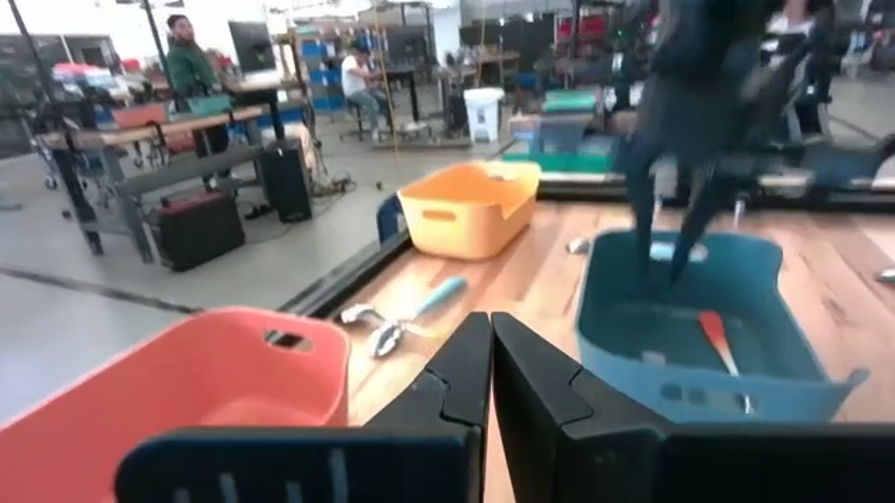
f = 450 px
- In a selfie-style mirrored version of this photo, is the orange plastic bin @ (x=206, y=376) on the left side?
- no
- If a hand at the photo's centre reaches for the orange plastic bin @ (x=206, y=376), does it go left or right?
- left
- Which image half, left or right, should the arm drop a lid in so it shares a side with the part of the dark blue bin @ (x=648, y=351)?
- right
